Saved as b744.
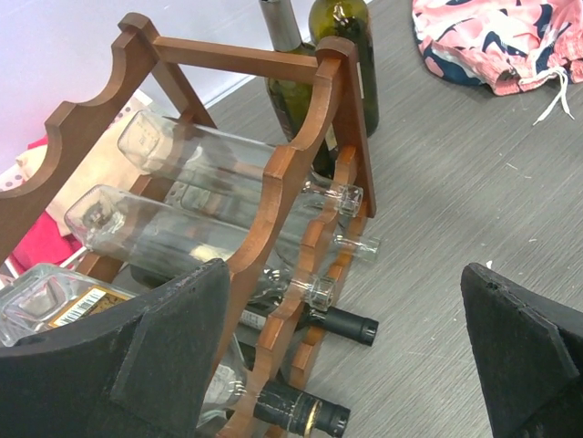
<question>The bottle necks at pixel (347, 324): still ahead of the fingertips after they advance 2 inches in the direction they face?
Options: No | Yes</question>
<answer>Yes</answer>
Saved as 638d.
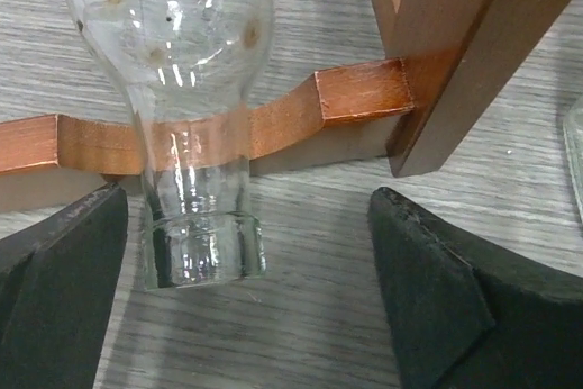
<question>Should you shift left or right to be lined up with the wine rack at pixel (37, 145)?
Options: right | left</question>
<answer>left</answer>
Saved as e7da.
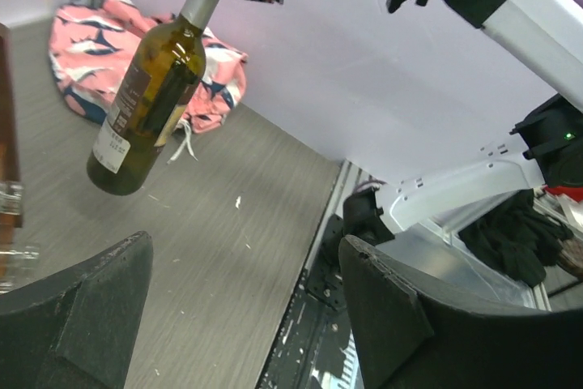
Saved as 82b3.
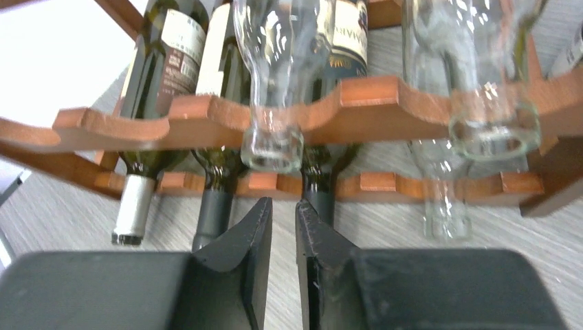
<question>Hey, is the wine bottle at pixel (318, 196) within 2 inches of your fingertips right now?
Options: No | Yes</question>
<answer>No</answer>
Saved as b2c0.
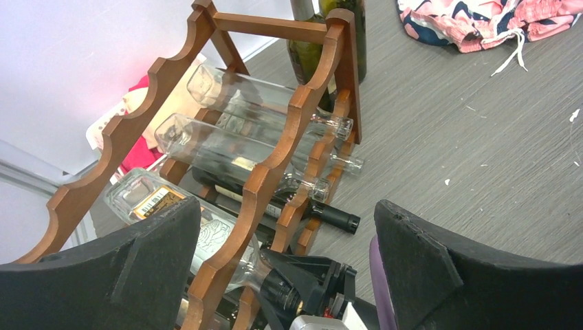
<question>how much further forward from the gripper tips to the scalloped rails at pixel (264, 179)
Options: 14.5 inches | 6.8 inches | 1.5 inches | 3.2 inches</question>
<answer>3.2 inches</answer>
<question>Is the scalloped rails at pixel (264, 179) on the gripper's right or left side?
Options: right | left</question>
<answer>left</answer>
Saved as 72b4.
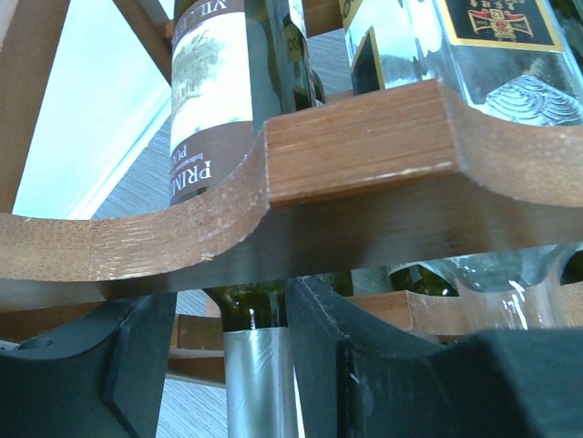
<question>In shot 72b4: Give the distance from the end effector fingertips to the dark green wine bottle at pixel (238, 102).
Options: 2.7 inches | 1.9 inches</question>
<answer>2.7 inches</answer>
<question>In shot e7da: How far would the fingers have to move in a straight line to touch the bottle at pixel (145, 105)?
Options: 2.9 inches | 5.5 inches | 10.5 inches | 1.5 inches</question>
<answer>10.5 inches</answer>
